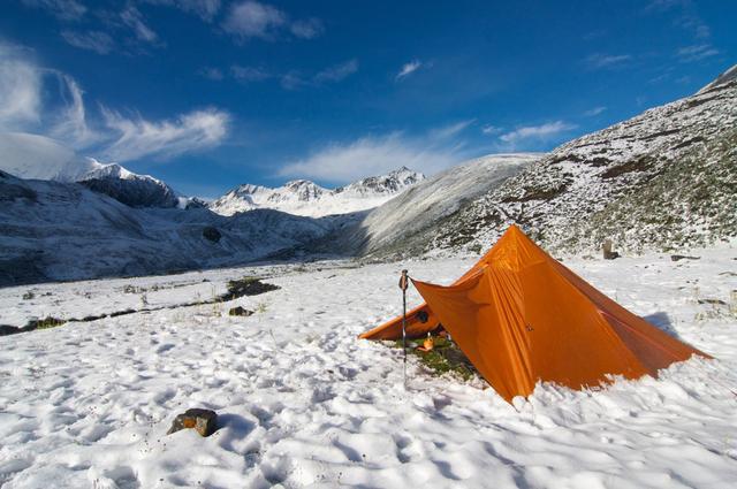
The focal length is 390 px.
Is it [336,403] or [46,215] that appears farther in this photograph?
[46,215]

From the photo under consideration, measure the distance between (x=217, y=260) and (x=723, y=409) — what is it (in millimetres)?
82743

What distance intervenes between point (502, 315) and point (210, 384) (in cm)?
491

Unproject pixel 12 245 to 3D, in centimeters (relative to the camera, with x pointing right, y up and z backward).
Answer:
(-4096, -13, -4494)

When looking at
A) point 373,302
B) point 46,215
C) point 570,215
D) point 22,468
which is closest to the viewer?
point 22,468

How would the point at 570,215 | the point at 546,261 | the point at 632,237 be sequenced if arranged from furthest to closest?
1. the point at 570,215
2. the point at 632,237
3. the point at 546,261

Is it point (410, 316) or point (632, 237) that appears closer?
point (410, 316)

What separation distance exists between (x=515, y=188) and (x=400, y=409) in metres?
45.5

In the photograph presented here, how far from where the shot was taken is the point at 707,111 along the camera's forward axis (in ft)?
139

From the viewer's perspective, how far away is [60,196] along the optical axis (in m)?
68.0

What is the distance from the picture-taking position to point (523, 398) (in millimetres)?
5473

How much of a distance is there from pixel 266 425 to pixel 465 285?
4035 millimetres

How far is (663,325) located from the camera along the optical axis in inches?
361

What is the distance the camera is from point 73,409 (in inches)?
217

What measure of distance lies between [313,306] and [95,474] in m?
9.19

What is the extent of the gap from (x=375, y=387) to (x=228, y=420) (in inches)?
92.5

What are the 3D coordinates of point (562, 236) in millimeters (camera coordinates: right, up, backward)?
(15307, 636, -30844)

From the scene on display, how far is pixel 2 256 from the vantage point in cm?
4219

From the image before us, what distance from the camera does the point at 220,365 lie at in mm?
7289

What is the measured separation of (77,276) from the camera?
43.3 meters

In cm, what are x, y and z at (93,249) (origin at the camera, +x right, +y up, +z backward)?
(-3587, -60, -5106)

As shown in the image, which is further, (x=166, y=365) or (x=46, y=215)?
(x=46, y=215)

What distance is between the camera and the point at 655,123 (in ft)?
153
